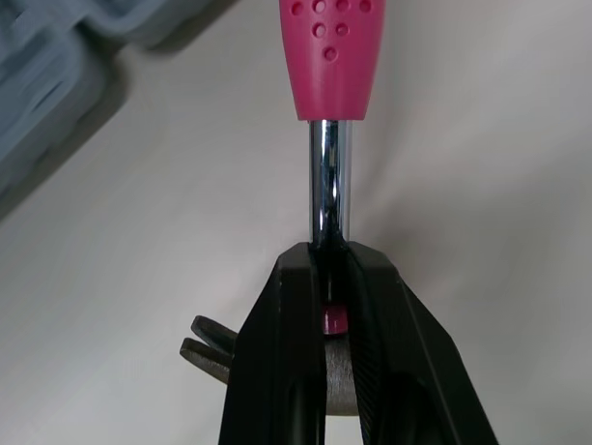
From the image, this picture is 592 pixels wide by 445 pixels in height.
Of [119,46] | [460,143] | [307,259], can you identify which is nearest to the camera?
[307,259]

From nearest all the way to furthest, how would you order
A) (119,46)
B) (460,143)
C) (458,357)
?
(458,357) < (460,143) < (119,46)

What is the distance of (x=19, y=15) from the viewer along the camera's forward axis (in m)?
0.14

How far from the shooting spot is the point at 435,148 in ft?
0.41

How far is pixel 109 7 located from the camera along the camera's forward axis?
0.14 metres

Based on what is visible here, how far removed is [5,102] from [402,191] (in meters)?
0.16

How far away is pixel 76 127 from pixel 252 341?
0.433 feet

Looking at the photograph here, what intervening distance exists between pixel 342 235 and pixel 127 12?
114 millimetres

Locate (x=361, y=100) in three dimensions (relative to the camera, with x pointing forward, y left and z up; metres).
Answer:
(0.086, -0.015, 0.028)

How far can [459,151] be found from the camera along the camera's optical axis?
0.412ft

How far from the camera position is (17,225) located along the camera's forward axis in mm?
155

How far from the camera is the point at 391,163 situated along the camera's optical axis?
5.07 inches

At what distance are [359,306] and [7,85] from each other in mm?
165

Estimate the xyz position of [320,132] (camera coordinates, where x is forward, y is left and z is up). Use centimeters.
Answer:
(8.8, -0.6, 2.1)

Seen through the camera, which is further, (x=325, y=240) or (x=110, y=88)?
(x=110, y=88)

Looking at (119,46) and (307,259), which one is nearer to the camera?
(307,259)

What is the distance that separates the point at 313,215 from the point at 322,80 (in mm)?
32

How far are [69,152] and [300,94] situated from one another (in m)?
0.11

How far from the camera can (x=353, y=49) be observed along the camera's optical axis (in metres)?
0.08

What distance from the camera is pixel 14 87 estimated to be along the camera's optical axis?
5.79 inches

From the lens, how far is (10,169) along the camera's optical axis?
5.57 inches

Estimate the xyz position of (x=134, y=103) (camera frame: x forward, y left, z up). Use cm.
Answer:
(14.5, 6.3, 4.6)

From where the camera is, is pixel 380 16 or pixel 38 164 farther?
pixel 38 164
